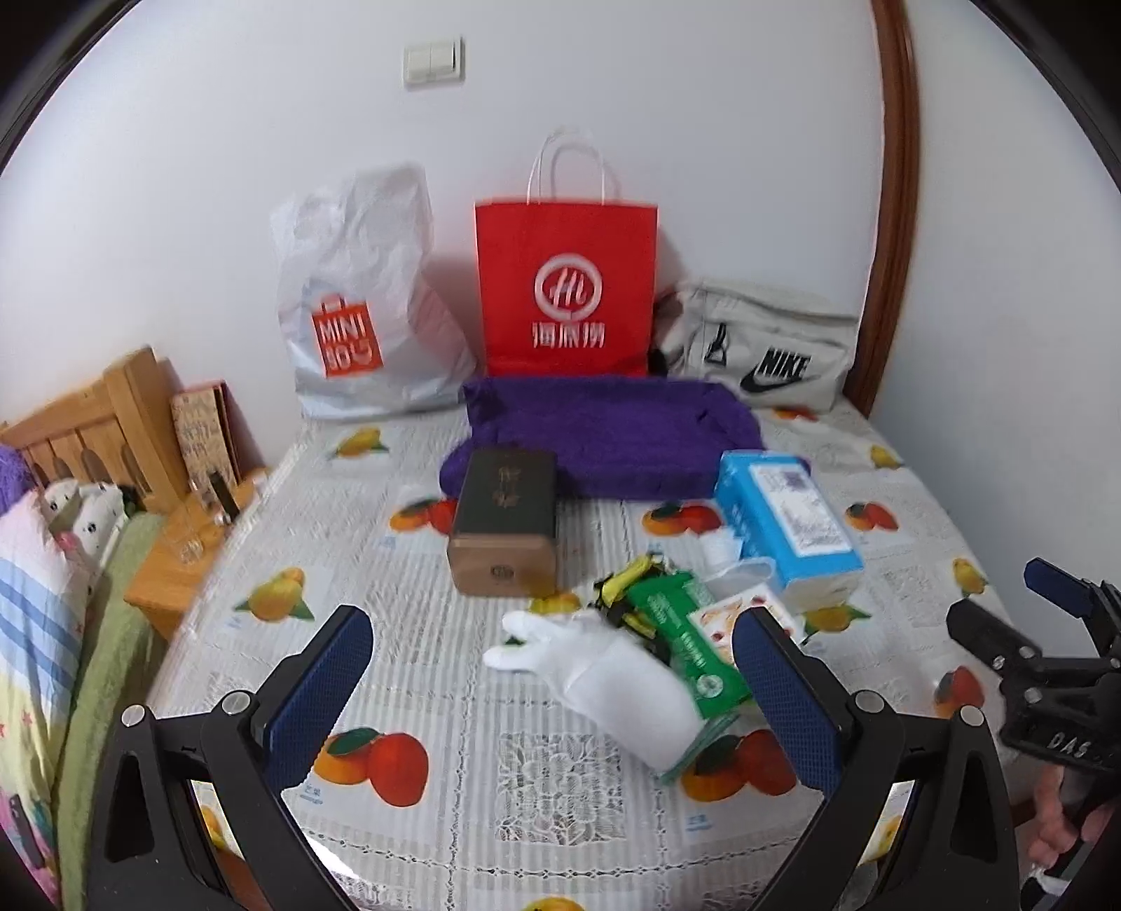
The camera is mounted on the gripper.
Which is at a greater distance from the camera, the fruit-print tablecloth near (x=434, y=702) or the blue tissue pack near (x=787, y=525)?
A: the blue tissue pack
B: the fruit-print tablecloth
-> A
Guess how far the folded purple towel near (x=610, y=431) is from the lens.
A: 520 mm
B: 939 mm
-> A
Would you mind estimating how wide the brown rectangular box near (x=506, y=523) is?
A: 77 mm
B: 140 mm
C: 256 mm
D: 468 mm
-> A
How far off is the brown rectangular box near (x=506, y=523) from whoever took this picture?
A: 317 mm
B: 167 mm
-> A
Where along the depth axis is the grey Nike bag near (x=764, y=343), counting from the camera?
A: 290 mm
B: 534 mm
-> B
Determine whether the white plastic bag near (x=356, y=302) or the red paper bag near (x=565, y=279) is closer to the camera.
A: the red paper bag
B: the white plastic bag
-> B
